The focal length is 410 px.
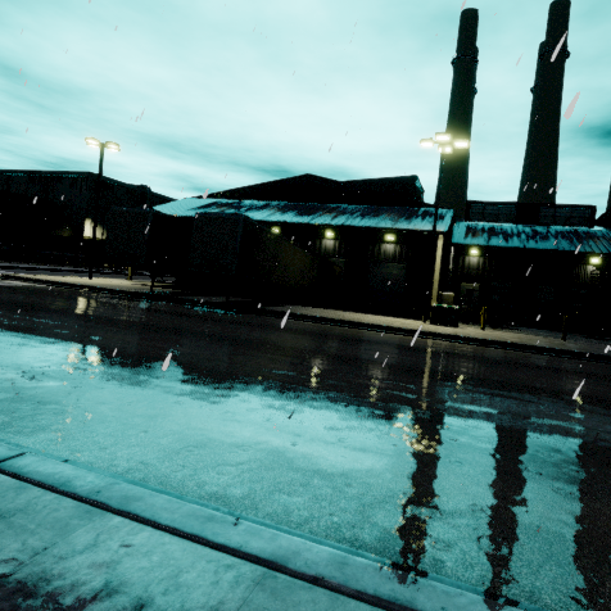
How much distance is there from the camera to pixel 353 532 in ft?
11.3

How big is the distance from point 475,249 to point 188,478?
35.0 metres

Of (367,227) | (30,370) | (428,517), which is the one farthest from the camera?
(367,227)

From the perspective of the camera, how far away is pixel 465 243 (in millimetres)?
29403

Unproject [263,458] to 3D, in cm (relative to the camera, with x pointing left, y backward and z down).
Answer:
(44, -466, 168)

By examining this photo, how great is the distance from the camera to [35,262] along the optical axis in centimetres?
5345

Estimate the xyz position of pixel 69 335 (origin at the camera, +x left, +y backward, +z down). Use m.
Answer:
(5.77, -10.75, 0.71)

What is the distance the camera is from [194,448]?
4805 millimetres

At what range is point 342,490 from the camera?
161 inches

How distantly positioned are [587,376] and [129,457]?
40.1 feet

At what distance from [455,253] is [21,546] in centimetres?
3638

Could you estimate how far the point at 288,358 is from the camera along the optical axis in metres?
10.3

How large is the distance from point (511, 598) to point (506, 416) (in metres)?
4.75

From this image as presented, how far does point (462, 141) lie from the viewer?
66.8 ft

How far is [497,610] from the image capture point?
2.30m

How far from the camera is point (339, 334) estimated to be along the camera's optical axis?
620 inches

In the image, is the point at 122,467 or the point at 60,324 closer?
the point at 122,467

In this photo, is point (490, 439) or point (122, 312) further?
point (122, 312)

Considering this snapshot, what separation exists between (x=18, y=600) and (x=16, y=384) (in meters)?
5.18

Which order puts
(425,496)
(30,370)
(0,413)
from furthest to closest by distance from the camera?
(30,370)
(0,413)
(425,496)

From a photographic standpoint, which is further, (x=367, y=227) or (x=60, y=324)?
(x=367, y=227)

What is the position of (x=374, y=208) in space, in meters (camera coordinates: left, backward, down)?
(-5.39, -31.00, -7.52)

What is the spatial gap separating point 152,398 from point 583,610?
18.4 feet
